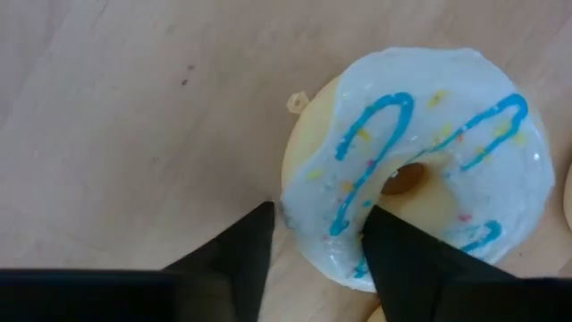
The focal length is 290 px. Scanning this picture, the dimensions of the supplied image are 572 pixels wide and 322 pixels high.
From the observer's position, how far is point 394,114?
0.081 metres

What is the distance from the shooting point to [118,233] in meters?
0.105

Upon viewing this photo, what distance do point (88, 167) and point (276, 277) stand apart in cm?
8.3

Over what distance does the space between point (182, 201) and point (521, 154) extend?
4.53 inches

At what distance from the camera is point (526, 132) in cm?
8.9

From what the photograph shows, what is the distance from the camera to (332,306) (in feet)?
0.435

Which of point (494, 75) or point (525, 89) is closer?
point (494, 75)

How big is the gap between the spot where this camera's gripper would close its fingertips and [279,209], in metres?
0.015

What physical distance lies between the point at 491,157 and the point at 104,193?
129 millimetres

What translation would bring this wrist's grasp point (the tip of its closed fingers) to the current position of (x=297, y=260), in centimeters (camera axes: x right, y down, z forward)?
(-0.6, 2.2, 1.4)

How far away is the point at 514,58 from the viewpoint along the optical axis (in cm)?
11.9

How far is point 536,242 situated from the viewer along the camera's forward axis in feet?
0.486

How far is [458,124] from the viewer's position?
0.084m

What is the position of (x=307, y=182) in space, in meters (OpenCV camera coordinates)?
(0.006, 0.006, 0.087)

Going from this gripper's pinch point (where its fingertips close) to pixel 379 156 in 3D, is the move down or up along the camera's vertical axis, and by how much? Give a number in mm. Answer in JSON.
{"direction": "up", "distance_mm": 21}

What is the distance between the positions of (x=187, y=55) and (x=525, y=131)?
0.361 feet

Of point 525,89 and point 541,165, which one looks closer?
point 541,165

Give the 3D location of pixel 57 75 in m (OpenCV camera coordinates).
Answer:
(-0.072, -0.028, 0.090)

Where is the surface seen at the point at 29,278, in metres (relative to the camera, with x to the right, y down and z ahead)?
(-0.032, 0.014, 0.035)

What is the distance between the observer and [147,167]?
102mm

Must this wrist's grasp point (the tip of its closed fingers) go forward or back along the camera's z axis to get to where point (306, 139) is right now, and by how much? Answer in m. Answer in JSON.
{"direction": "back", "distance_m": 0.022}

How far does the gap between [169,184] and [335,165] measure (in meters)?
0.061

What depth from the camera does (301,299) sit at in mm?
128

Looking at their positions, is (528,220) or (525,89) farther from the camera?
(525,89)

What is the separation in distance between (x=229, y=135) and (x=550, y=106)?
0.465ft
